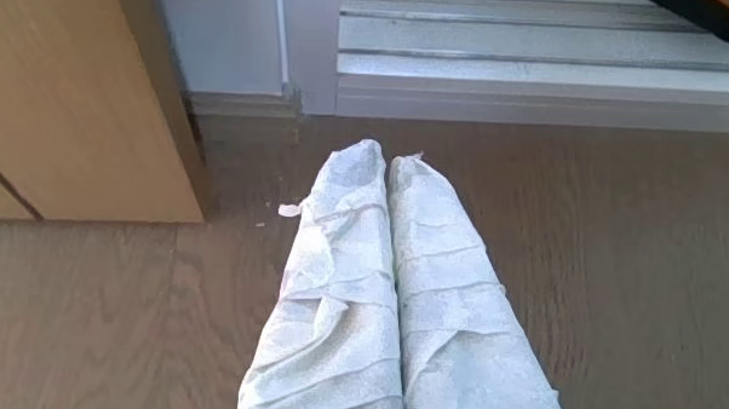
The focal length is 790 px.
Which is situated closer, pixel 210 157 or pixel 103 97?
pixel 103 97

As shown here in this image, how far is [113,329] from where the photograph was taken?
0.694m

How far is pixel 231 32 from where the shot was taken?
0.615m

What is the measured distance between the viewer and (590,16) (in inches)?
30.36

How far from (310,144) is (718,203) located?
401 millimetres

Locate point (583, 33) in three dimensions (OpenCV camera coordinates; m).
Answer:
(0.206, -0.162, 0.762)

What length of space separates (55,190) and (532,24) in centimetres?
46.3

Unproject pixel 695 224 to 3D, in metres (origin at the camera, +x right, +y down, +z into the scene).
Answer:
(0.317, 0.020, 0.781)

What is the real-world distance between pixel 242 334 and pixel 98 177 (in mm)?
197

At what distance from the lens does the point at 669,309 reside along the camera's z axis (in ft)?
2.453

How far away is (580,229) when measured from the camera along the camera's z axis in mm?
769

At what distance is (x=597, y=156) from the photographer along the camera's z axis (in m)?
0.798

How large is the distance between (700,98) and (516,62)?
17.9 cm

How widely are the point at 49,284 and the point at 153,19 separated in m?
0.339

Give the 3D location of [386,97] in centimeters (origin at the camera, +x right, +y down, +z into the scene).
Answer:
(2.1, -10.3, 76.7)

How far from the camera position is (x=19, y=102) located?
1.598 ft

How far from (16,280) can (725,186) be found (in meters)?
0.686

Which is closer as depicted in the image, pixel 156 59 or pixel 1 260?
pixel 156 59

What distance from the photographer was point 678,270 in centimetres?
76.2

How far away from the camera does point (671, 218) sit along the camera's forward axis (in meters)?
0.781

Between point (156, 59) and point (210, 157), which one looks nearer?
point (156, 59)
